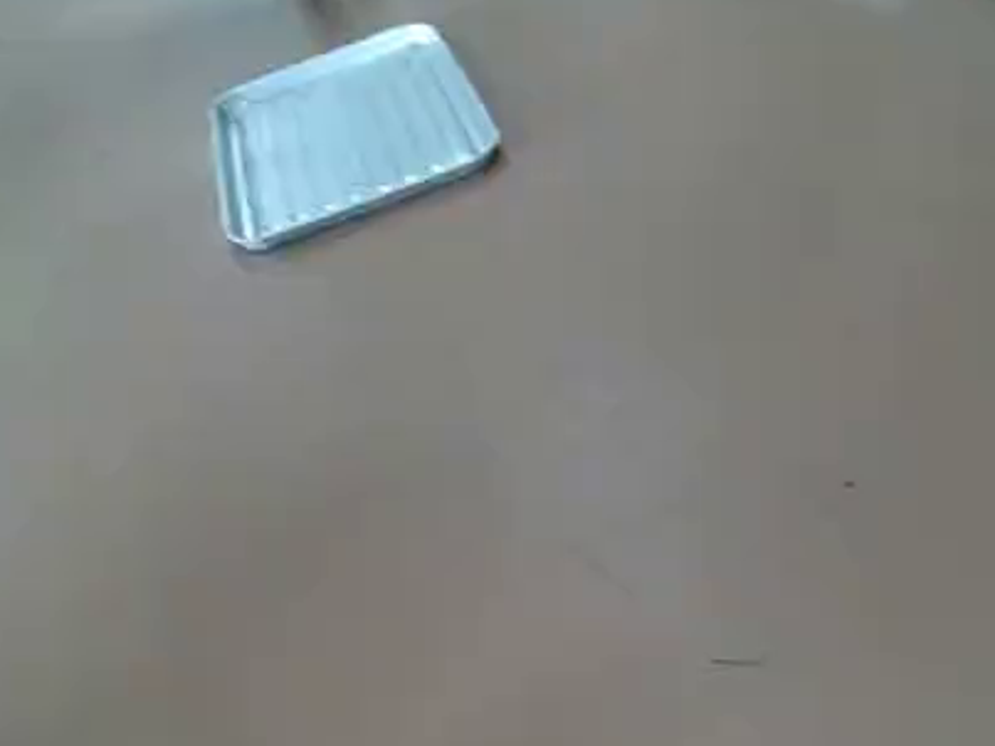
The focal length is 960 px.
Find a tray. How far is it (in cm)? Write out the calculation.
Position in the image: (371, 122)
Endpoints: (219, 179), (472, 87)
Size in pixels = √((472 − 219)² + (179 − 87)²) = 269 px
True size ≈ 20.1 cm
Depth = focal length × true size ÷ size in pixels = 960 × 20.1 ÷ 269 = 71.7 cm
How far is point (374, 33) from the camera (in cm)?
85.0
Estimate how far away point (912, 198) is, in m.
0.530
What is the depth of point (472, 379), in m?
0.515
